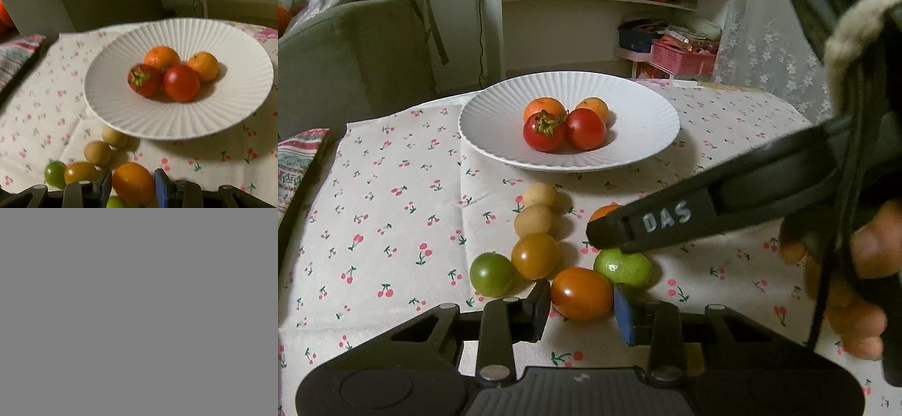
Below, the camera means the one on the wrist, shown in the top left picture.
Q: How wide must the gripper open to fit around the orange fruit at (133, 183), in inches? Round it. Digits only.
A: 1
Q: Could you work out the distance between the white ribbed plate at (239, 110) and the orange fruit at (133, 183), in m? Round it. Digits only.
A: 0.10
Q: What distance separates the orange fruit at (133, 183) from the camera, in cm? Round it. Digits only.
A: 13
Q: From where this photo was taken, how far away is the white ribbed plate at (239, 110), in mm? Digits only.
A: 153
